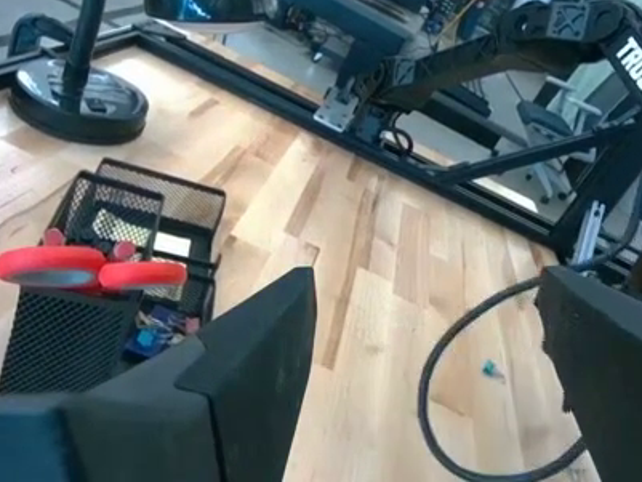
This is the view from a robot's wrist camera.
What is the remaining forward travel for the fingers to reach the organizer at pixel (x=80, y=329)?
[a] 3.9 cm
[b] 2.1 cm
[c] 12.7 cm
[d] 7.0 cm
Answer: c
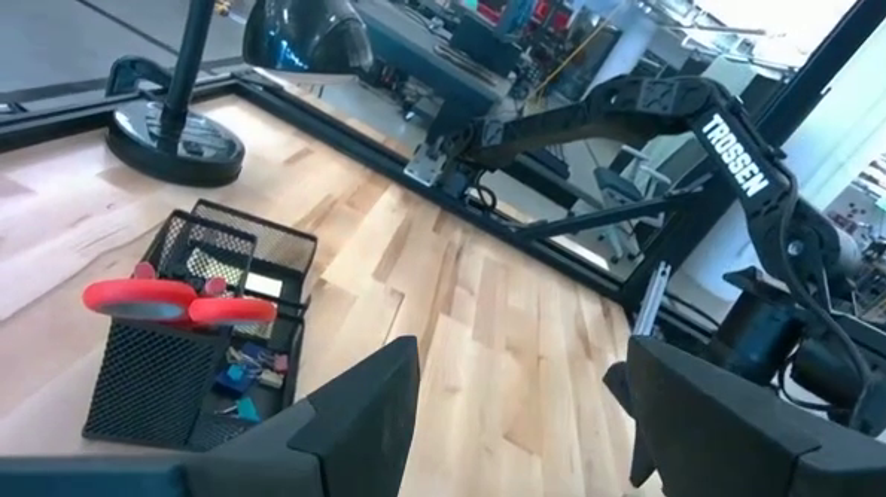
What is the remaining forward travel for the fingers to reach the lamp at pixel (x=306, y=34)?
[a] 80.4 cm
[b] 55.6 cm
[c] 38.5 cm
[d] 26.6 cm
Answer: c
